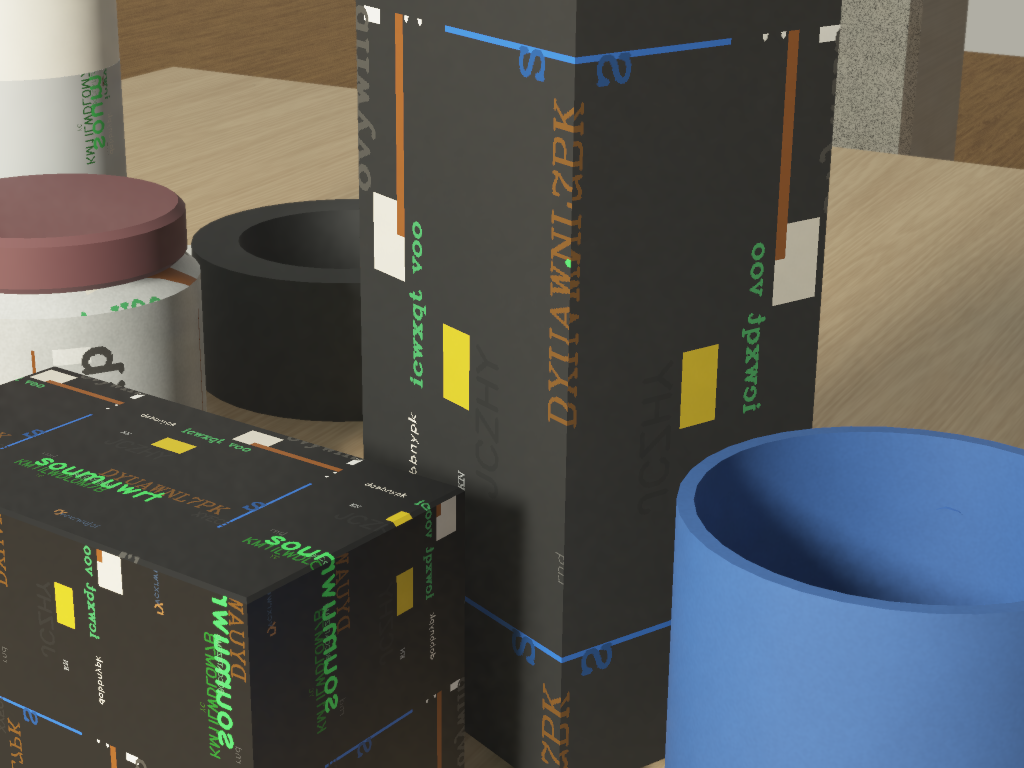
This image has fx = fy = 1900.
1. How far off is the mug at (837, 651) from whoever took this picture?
About 30.1 centimetres
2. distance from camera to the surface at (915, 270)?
About 80.4 centimetres
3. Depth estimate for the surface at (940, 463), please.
About 36.6 centimetres
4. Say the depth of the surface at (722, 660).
About 31.8 centimetres
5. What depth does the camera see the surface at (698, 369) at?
About 40.3 centimetres
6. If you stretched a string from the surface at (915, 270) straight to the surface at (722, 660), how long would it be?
About 51.3 centimetres
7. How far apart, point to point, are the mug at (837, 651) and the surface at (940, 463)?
About 7.7 centimetres
